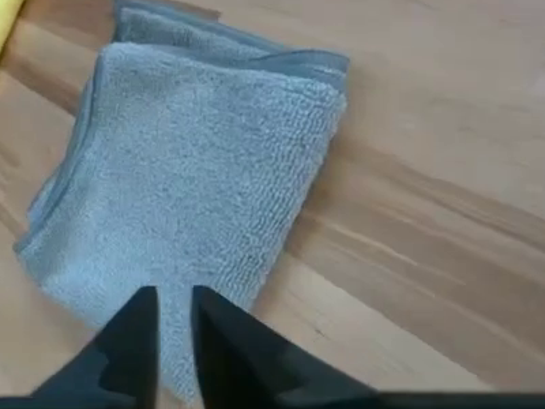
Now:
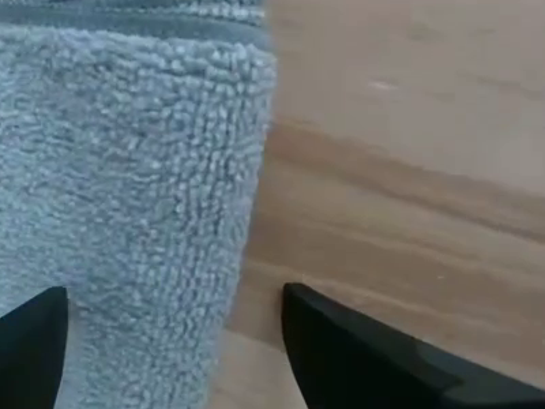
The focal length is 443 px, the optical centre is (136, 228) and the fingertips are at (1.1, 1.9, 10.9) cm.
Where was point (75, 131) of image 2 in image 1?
[235, 117]
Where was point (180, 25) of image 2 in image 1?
[297, 70]
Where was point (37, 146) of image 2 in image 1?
[215, 125]
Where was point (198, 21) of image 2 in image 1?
[306, 70]
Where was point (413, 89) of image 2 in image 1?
[425, 129]
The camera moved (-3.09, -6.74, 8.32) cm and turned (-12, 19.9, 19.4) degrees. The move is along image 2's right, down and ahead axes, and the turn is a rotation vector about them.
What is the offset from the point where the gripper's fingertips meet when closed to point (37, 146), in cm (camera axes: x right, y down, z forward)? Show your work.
Match in image 1: (215, 125)
Lens distortion: small
Corrected for the turn = (215, 125) rotated by (12, -19.9, -19.4) degrees = (3, 24)
Parallax in y = 24 - 146 = -122 px
Pixels from centre = 24 - 228 = -204 px
Depth = (focal length * move down - pixels from centre * move ahead) / parallax = (443 * (-6.74) - (-204) * 8.32) / (-122) = (-2985.82 - (-1697.28)) / (-122) = -1288.54 / (-122) = 10.6 cm
Right of the camera = (x - centre x) * depth / focal length = (37 - 136) * 10.6 / 443 = -2.4 cm
Down from the camera = (y - centre y) * depth / focal length = (146 - 228) * 10.6 / 443 = -2.0 cm
Offset = (right, down, depth) - fingertips = (-2.4, -2.0, 10.6) - (1.1, 1.9, 10.9) = (-3.5, -3.9, -0.3) cm
Between the fingers? no
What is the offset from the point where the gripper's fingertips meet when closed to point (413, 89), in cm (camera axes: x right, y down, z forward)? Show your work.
Match in image 1: (425, 129)
Lens distortion: small
Corrected for the turn = (425, 129) rotated by (12, -19.9, -19.4) degrees = (198, -16)
Parallax in x = 198 - 413 = -215 px
Pixels from centre = 198 - 136 = 62 px
Depth = (focal length * move right - pixels from centre * move ahead) / parallax = (443 * (-3.09) - 62 * 8.32) / (-215) = (-1368.87 - 515.84) / (-215) = -1884.71 / (-215) = 8.8 cm
Right of the camera = (x - centre x) * depth / focal length = (413 - 136) * 8.8 / 443 = 5.5 cm
Down from the camera = (y - centre y) * depth / focal length = (89 - 228) * 8.8 / 443 = -2.8 cm
Offset = (right, down, depth) - fingertips = (5.5, -2.8, 8.8) - (1.1, 1.9, 10.9) = (4.4, -4.7, -2.1) cm
Between the fingers? no
